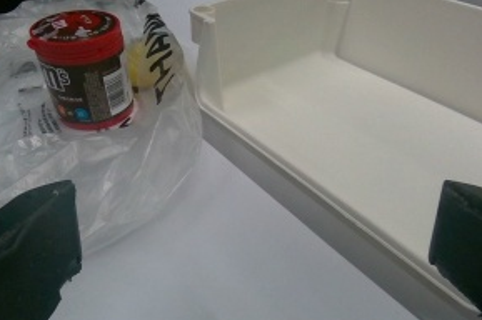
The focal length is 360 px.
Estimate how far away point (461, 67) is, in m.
0.307
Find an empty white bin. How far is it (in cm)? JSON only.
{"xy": [387, 129], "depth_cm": 30.1}
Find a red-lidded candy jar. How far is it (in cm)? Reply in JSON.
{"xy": [80, 70], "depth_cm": 25.6}
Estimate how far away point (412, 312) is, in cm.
18.9
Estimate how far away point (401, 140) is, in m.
0.290
